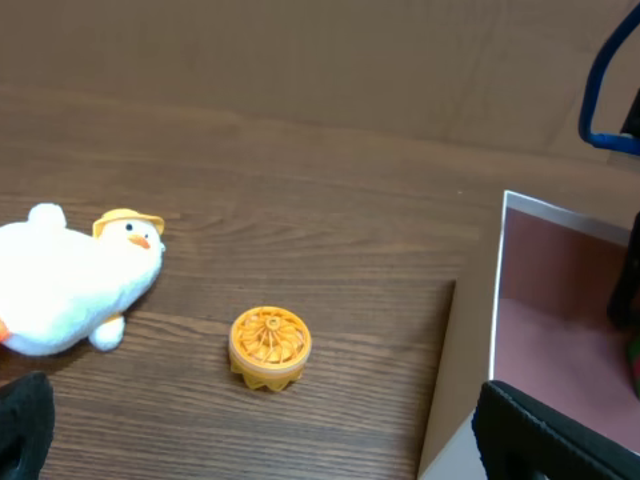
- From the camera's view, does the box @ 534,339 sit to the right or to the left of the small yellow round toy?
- right
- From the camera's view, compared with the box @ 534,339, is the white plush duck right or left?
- left
